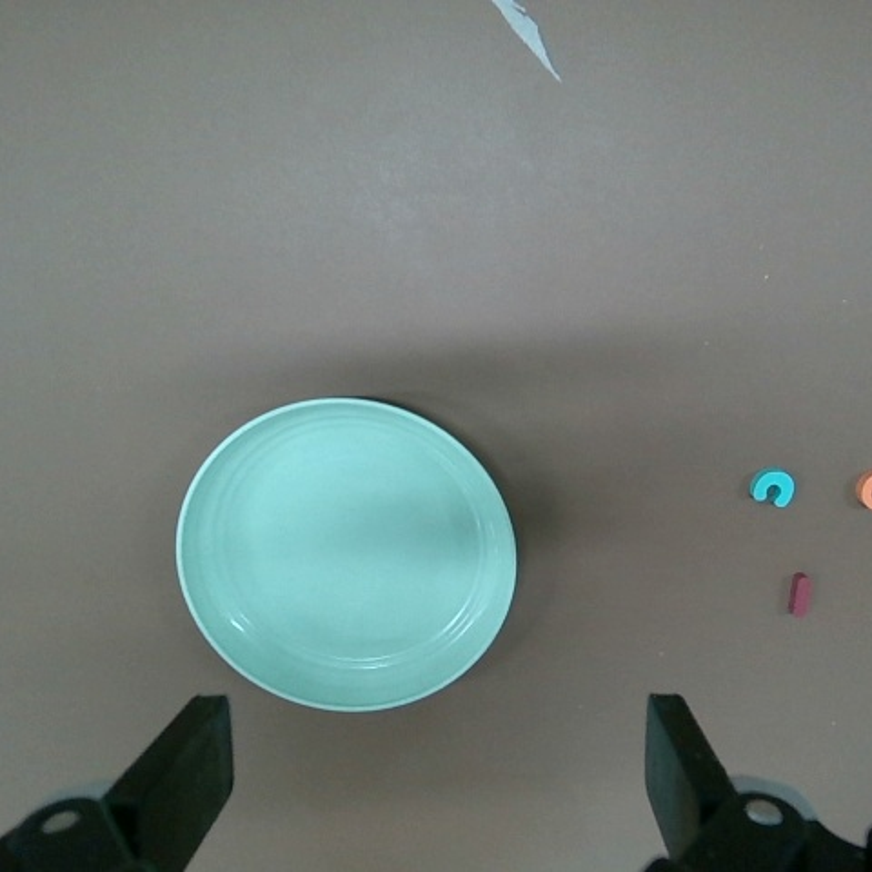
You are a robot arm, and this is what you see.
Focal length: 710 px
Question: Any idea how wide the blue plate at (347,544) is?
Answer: I'd say 0.195 m.

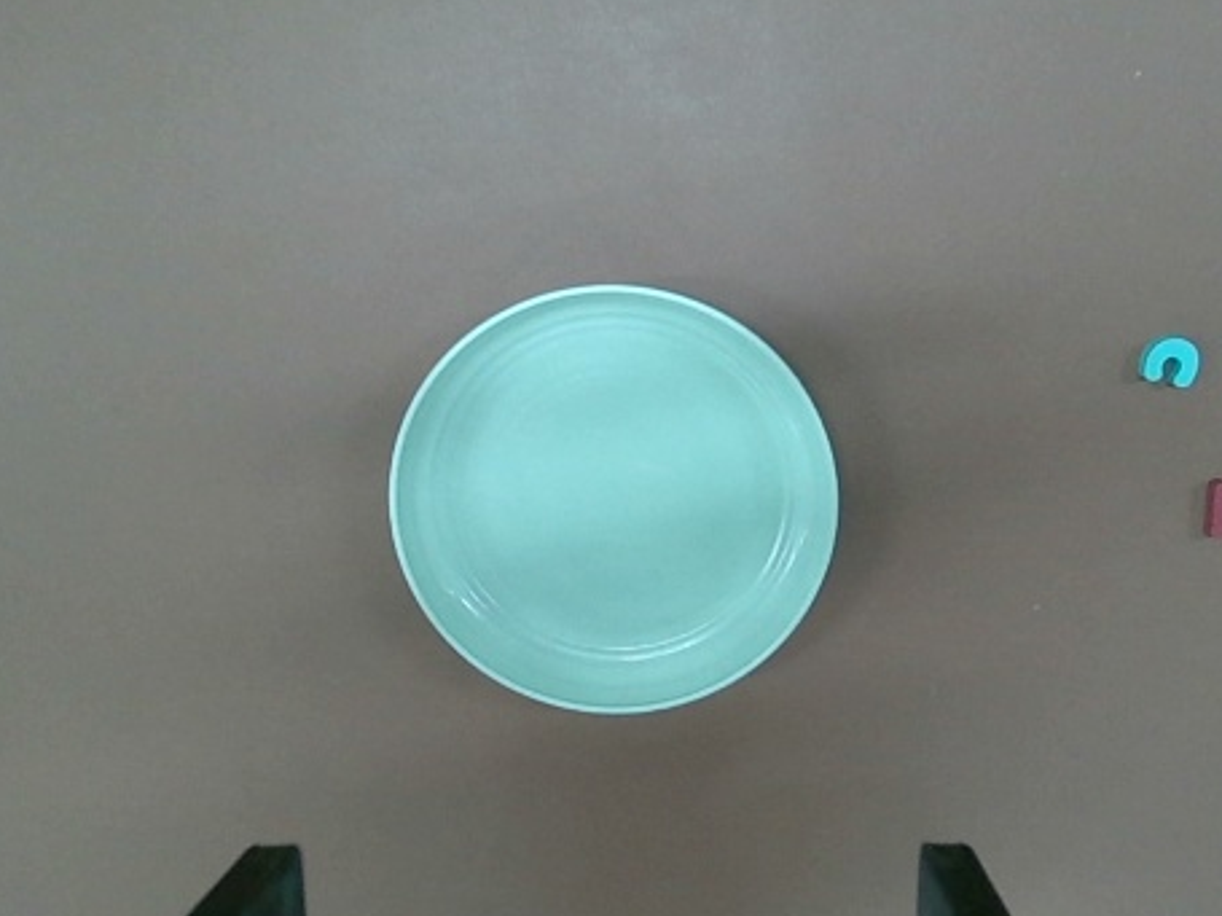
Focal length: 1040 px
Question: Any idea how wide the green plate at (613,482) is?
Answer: I'd say 0.196 m.

